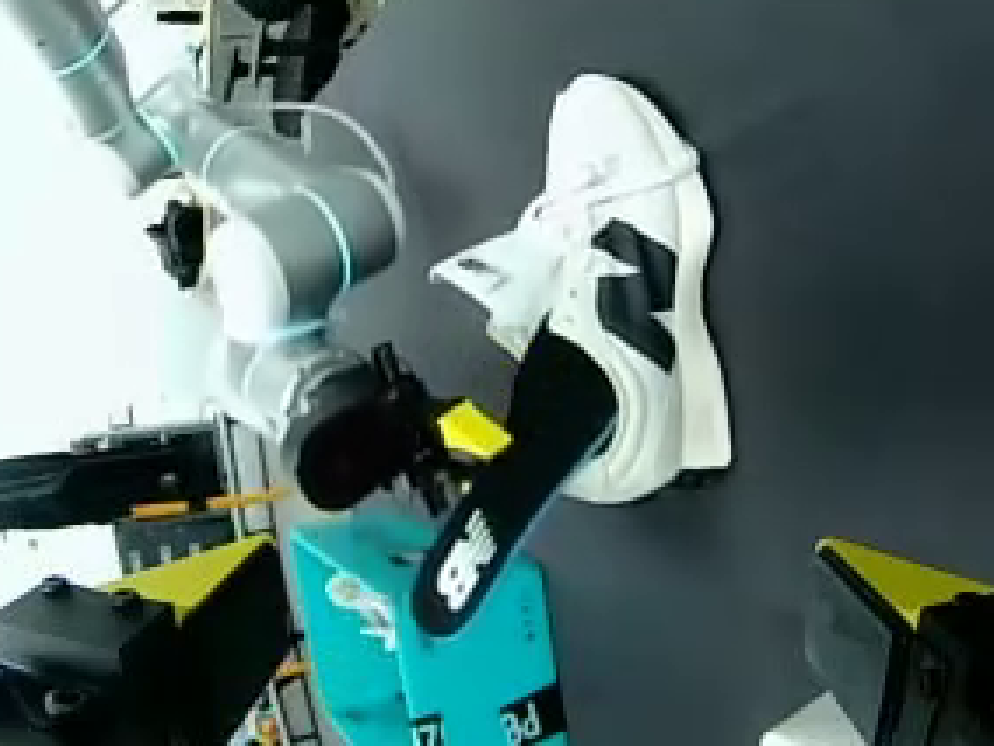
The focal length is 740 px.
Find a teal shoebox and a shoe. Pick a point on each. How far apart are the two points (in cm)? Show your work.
Teal shoebox: at (453, 719), depth ~ 58.5 cm
Shoe: at (621, 211), depth ~ 46.3 cm
Offset in the image plane ~ 46.5 cm
Depth offset = 58.5 - 46.3 = 12.2 cm
Distance = sqrt(offset in the image plane**2 + depth offset**2) = sqrt(46.5**2 + 12.2**2) = 48.1 cm
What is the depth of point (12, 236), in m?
2.721
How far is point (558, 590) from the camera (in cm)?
64.6
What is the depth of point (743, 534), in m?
0.456
